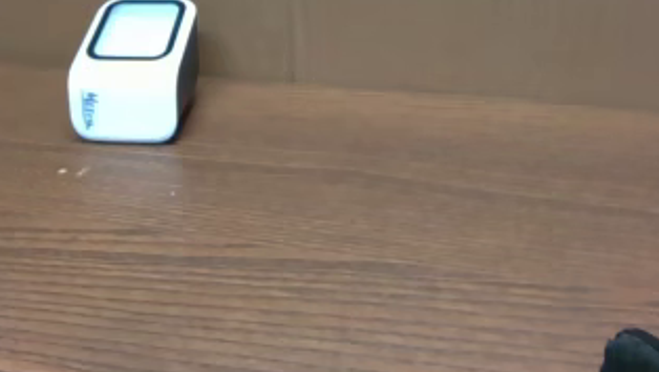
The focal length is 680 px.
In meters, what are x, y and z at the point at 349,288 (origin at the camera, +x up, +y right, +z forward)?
(-0.057, 0.010, 0.396)

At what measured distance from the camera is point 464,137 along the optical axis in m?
0.552

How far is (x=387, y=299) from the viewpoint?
389mm

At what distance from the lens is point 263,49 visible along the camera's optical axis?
2.108ft

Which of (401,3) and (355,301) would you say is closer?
(355,301)

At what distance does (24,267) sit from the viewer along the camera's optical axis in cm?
40.7

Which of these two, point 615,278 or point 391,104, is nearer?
point 615,278

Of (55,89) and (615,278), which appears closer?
(615,278)

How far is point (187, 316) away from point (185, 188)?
13.4 centimetres

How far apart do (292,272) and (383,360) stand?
82 mm

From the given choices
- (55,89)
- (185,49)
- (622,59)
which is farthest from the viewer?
(55,89)

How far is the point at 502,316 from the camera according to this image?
380 mm

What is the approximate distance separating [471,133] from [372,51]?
0.411 ft

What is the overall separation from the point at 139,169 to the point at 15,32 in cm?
30.9

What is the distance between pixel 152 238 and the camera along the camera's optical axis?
1.424ft

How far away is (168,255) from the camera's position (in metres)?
0.419

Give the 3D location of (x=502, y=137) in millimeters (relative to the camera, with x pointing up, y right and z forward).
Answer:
(39, 136, 552)

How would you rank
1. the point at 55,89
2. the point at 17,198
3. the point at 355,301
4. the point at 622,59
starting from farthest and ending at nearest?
the point at 55,89, the point at 622,59, the point at 17,198, the point at 355,301

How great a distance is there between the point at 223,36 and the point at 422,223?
11.90 inches

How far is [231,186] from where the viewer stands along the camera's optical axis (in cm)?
49.0

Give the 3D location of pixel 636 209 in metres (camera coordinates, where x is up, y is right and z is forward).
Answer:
(-0.014, 0.202, 0.468)

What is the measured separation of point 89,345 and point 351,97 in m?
0.343

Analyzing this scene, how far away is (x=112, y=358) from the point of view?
34.9 cm
